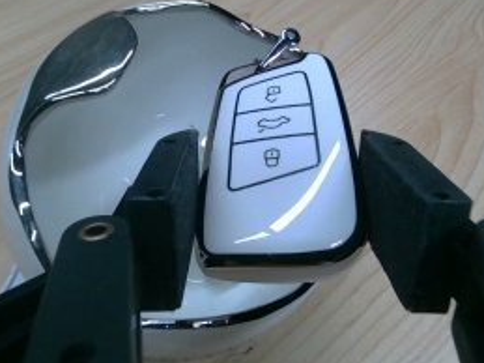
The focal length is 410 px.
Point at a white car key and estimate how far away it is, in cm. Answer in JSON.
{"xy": [281, 229], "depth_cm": 9.2}
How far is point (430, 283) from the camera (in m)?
0.074
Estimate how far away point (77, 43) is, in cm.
13.2
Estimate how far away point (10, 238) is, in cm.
12.6
